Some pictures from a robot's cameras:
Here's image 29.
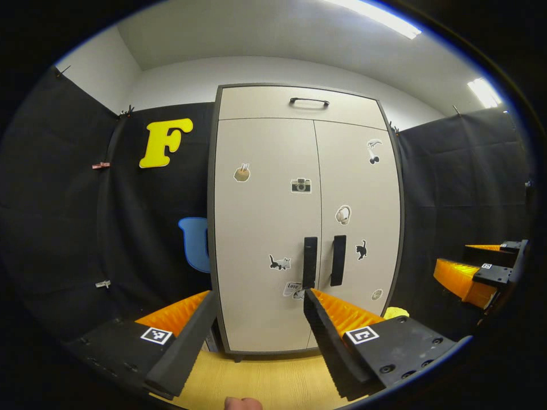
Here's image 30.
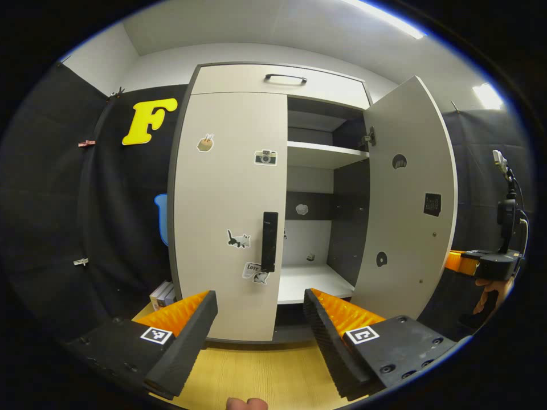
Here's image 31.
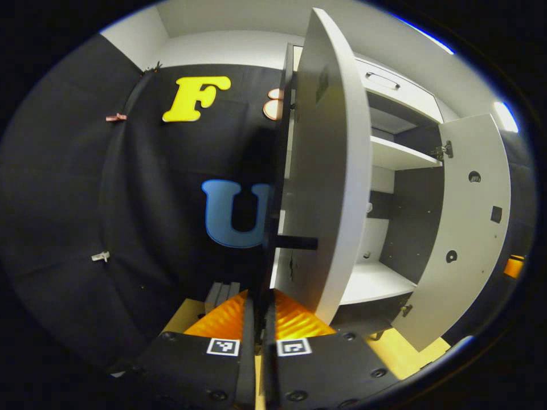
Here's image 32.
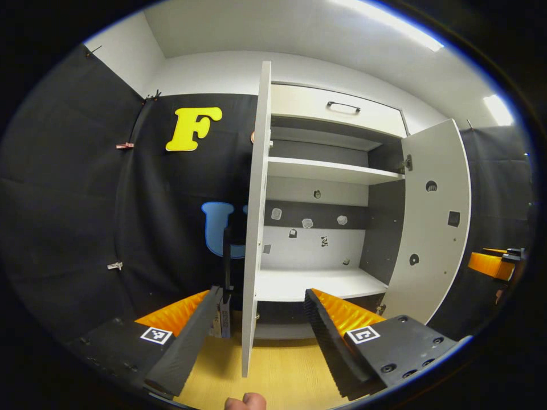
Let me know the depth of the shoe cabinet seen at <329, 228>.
The shoe cabinet seen at <329, 228> lies at roughly 704 mm from the camera.
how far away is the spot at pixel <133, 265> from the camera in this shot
The spot at pixel <133, 265> sits 647 mm from the camera.
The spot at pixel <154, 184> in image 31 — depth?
The spot at pixel <154, 184> in image 31 is at a depth of 453 mm.
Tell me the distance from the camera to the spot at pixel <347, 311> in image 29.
The estimated depth of the spot at pixel <347, 311> in image 29 from the camera is 102 mm.
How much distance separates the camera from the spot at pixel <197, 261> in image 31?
The depth of the spot at pixel <197, 261> in image 31 is 470 mm.
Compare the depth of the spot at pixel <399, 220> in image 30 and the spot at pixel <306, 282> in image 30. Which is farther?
Out of the spot at pixel <399, 220> in image 30 and the spot at pixel <306, 282> in image 30, the one further from the camera is the spot at pixel <306, 282> in image 30.
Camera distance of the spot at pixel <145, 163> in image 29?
The spot at pixel <145, 163> in image 29 appears at a camera distance of 715 mm.
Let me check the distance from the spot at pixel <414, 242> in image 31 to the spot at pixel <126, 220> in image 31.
A string stretched from the spot at pixel <414, 242> in image 31 to the spot at pixel <126, 220> in image 31 would measure 752 mm.
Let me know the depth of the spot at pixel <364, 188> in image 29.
The distance from the camera to the spot at pixel <364, 188> in image 29 is 436 mm.
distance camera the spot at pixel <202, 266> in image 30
The range from the camera to the spot at pixel <202, 266> in image 30 is 380 mm.
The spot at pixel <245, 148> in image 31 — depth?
From the look of it, the spot at pixel <245, 148> in image 31 is 464 mm from the camera.
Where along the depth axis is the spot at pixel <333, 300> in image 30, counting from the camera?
The spot at pixel <333, 300> in image 30 has a depth from the camera of 118 mm.
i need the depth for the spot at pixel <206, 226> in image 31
In camera coordinates, the spot at pixel <206, 226> in image 31 has a depth of 468 mm.
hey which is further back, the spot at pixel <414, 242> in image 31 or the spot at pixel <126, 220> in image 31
Ranking the spot at pixel <414, 242> in image 31 and the spot at pixel <126, 220> in image 31 by depth, the farther comes out as the spot at pixel <126, 220> in image 31.
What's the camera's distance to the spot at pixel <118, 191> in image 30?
The spot at pixel <118, 191> in image 30 lies at roughly 637 mm from the camera.
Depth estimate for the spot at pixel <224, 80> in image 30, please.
The camera sees the spot at pixel <224, 80> in image 30 at a depth of 370 mm.
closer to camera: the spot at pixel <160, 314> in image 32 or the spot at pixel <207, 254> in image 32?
Of the two, the spot at pixel <160, 314> in image 32 and the spot at pixel <207, 254> in image 32, the one nearest the camera is the spot at pixel <160, 314> in image 32.
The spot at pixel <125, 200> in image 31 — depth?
Seen from the camera, the spot at pixel <125, 200> in image 31 lies at a depth of 448 mm.
